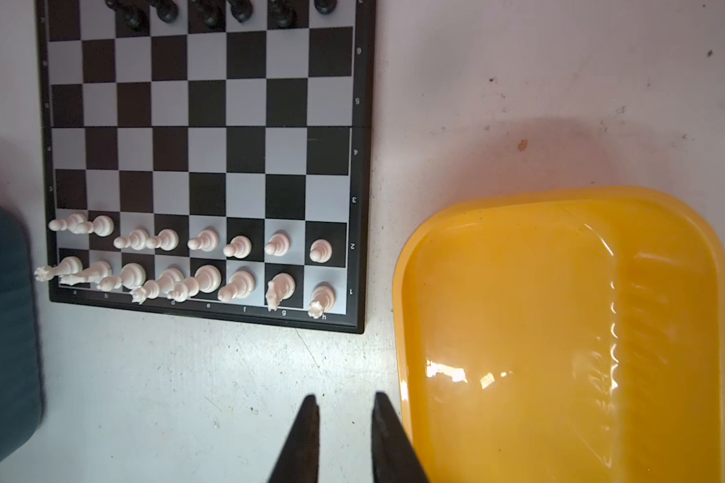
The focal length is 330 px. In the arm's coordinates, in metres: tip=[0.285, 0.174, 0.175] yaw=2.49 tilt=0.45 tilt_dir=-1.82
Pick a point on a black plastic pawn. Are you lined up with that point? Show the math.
Black plastic pawn: pixel (240, 6)
Going straight down, the gripper lands at: (378, 282)
Offset right in the image ≈ -0.094 m
Offset up in the image ≈ 0.187 m
Image right, in the arm's axes = (cos(yaw), sin(yaw)) = (cos(2.49), sin(2.49)) = (-0.795, 0.606)
Image up, in the arm's axes = (-sin(yaw), cos(yaw)) = (-0.606, -0.795)
Move = offset right × image right + offset up × image up = -0.094 × (-0.795, 0.606) + 0.187 × (-0.606, -0.795) = (-0.039, -0.206) m
Goal = tip + move = (0.285, 0.174) + (-0.039, -0.206) = (0.246, -0.032) m
Distance to move = √((-0.039)² + (-0.206)²) = 0.210 m
Lined up (within 0.02 m)? 0.210 ≥ 0.02, so no
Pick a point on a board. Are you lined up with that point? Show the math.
Board: pixel (201, 127)
Going straight down, the gripper lands at: (378, 282)
Offset right in the image ≈ -0.135 m
Offset up in the image ≈ 0.114 m
Image right, in the arm's axes = (cos(yaw), sin(yaw)) = (cos(2.49), sin(2.49)) = (-0.795, 0.606)
Image up, in the arm's axes = (-sin(yaw), cos(yaw)) = (-0.606, -0.795)
Move = offset right × image right + offset up × image up = -0.135 × (-0.795, 0.606) + 0.114 × (-0.606, -0.795) = (0.038, -0.172) m
Goal = tip + move = (0.285, 0.174) + (0.038, -0.172) = (0.323, 0.002) m
Distance to move = √(0.038² + (-0.172)²) = 0.176 m
Lined up (within 0.02 m)? 0.176 ≥ 0.02, so no
